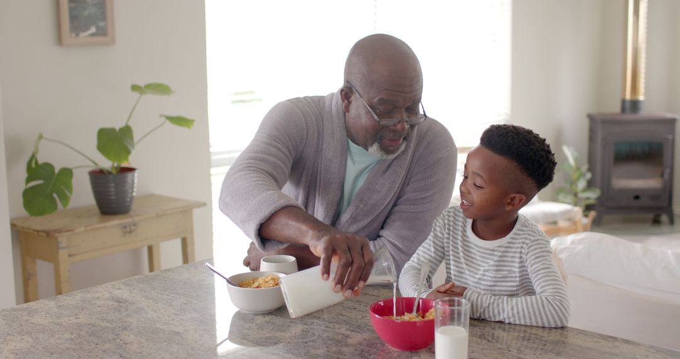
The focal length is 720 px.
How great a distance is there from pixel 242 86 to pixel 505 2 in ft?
8.47

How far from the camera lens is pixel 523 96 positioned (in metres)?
5.81

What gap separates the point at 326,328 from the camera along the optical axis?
1380 millimetres

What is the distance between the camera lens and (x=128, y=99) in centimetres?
337

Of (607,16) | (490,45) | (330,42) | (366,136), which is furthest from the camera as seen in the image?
(607,16)

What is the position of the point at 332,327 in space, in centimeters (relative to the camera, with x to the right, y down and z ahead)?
(-1, 28, 139)

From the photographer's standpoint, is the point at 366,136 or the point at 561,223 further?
the point at 561,223

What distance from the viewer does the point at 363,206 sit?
1.92 meters

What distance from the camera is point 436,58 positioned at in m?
5.07

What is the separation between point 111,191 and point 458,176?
2.86 meters

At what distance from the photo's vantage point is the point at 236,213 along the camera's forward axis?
1607 millimetres

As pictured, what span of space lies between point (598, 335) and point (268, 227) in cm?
68

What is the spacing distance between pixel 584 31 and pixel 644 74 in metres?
0.64

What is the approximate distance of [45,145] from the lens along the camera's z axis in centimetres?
308

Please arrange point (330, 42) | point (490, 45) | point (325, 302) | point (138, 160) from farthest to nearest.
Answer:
1. point (490, 45)
2. point (330, 42)
3. point (138, 160)
4. point (325, 302)

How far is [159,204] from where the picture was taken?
3.22 metres

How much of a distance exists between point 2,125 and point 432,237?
182 centimetres

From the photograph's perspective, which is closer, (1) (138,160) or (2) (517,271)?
(2) (517,271)

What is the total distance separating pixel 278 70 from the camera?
4.01 metres

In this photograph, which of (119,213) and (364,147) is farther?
(119,213)

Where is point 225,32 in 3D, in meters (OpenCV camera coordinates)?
(-0.60, -0.77, 3.77)

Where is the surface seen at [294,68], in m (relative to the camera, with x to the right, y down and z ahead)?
(-0.26, -0.62, 4.08)

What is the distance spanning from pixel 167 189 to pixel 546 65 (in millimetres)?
3658
